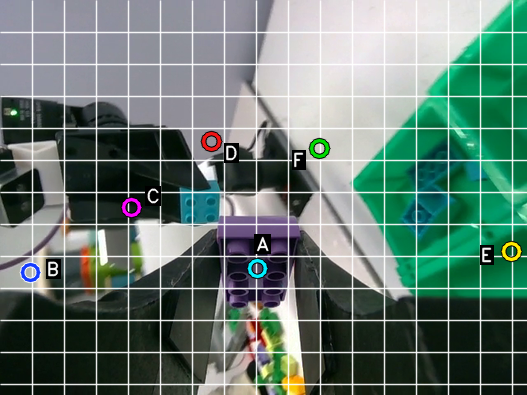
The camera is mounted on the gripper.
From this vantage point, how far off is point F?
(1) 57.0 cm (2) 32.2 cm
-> (1)
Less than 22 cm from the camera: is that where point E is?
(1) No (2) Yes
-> (1)
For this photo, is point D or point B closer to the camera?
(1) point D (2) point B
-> (1)
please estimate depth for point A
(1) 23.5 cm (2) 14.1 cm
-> (2)
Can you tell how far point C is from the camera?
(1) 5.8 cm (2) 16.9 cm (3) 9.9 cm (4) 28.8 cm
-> (4)
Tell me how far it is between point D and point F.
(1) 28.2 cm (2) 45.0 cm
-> (2)
